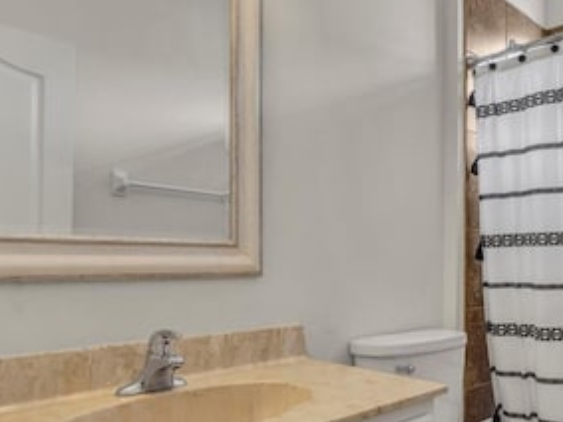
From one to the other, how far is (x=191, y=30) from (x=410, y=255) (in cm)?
102

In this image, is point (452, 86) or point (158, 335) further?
point (452, 86)

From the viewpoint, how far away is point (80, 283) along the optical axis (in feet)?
4.33

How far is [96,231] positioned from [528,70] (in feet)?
5.18

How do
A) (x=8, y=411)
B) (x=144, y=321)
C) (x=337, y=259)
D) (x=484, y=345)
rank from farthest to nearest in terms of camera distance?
(x=484, y=345) → (x=337, y=259) → (x=144, y=321) → (x=8, y=411)

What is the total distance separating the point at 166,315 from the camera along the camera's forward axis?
1.42m

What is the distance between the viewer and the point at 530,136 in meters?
1.96

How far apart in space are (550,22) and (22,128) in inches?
95.8

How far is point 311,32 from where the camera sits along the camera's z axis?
1770 mm

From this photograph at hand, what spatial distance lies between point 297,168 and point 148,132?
0.43m

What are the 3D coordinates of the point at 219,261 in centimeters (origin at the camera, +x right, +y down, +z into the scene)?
(-15, 14, 150)

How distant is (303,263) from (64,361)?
0.68 metres

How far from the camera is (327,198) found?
5.74ft

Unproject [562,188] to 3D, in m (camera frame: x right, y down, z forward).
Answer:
(1.02, -0.09, 1.84)

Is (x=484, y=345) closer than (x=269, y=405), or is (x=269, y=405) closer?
(x=269, y=405)

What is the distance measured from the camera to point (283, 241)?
1642mm

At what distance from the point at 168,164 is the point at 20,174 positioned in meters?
0.32

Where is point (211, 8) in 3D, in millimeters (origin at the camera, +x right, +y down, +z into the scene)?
(-159, -522, 1576)

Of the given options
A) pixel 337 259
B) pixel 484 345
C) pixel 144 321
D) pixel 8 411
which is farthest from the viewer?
pixel 484 345

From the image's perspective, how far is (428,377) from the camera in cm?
170

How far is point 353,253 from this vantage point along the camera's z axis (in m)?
1.80

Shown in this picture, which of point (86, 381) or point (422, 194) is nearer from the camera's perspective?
point (86, 381)

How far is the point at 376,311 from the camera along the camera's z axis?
184cm
